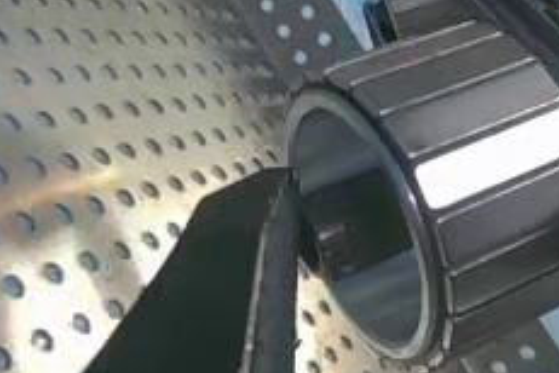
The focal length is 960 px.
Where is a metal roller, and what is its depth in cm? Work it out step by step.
Position in the image: (441, 161)
Edges: (375, 53), (511, 325)
Apparent size = sqrt((511 - 375)^2 + (325 - 53)^2) = 304 px
True size ≈ 3.3 cm
Depth = focal length * true size / apparent size = 960 * 3.3 / 304 = 10.4 cm
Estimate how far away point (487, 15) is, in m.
0.272
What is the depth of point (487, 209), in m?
0.096
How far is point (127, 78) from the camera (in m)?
0.312
